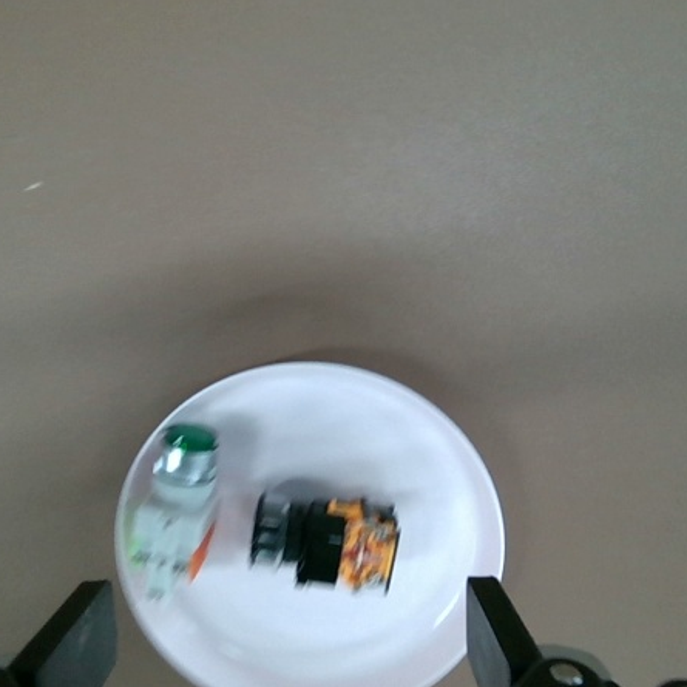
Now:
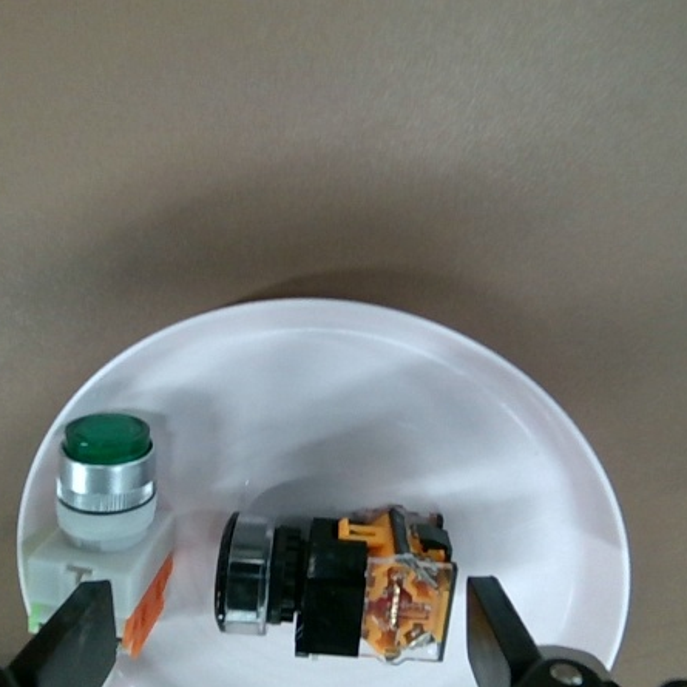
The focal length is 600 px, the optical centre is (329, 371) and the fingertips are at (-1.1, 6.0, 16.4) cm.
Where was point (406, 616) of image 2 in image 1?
[367, 562]
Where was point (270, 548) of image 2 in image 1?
[287, 514]
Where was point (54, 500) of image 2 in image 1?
[151, 476]
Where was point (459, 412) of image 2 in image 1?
[409, 442]
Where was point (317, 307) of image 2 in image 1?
[328, 369]
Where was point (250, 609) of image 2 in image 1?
[273, 549]
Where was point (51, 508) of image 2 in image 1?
[148, 481]
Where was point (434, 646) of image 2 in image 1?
[383, 582]
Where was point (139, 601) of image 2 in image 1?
[199, 544]
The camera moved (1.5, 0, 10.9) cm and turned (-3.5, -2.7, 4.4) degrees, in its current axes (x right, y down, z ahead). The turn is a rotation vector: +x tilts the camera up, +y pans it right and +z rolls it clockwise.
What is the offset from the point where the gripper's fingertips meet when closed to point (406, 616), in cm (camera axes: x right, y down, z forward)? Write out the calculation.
In image 1: (367, 562)
Lens distortion: small
Corrected for the turn = (367, 562) rotated by (3.5, 2.7, -4.4) degrees = (408, 519)
Parallax in y = 519 - 616 = -97 px
Pixels from centre = 519 - 371 = 148 px
Depth = (focal length * move down - pixels from centre * move ahead) / parallax = (600 * 0 - 148 * 10.9) / (-97) = (0 - 1613.2) / (-97) = -1613.2 / (-97) = 16.6 cm
Right of the camera = (x - centre x) * depth / focal length = (406 - 329) * 16.6 / 600 = 2.1 cm
Down from the camera = (y - centre y) * depth / focal length = (616 - 371) * 16.6 / 600 = 6.8 cm
Offset = (right, down, depth) - fingertips = (2.1, 6.8, 16.6) - (-1.1, 6.0, 16.4) = (3.2, 0.8, 0.2) cm
Would the fingertips close on that exact spot? maybe
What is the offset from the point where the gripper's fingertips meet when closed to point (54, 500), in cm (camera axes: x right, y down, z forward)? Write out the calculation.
In image 1: (151, 476)
Lens distortion: small
Corrected for the turn = (151, 476) rotated by (3.5, 2.7, -4.4) degrees = (190, 449)
Parallax in x = 190 - 54 = 136 px
Pixels from centre = 190 - 329 = -139 px
Depth = (focal length * move right - pixels from centre * move ahead) / parallax = (600 * 1.5 - (-139) * 10.9) / 136 = (900 - (-1515.1)) / 136 = 2415.1 / 136 = 17.8 cm
Right of the camera = (x - centre x) * depth / focal length = (54 - 329) * 17.8 / 600 = -8.2 cm
Down from the camera = (y - centre y) * depth / focal length = (500 - 371) * 17.8 / 600 = 3.8 cm
Offset = (right, down, depth) - fingertips = (-8.2, 3.8, 17.8) - (-1.1, 6.0, 16.4) = (-7.1, -2.2, 1.4) cm
Would the fingertips close on that exact spot? no
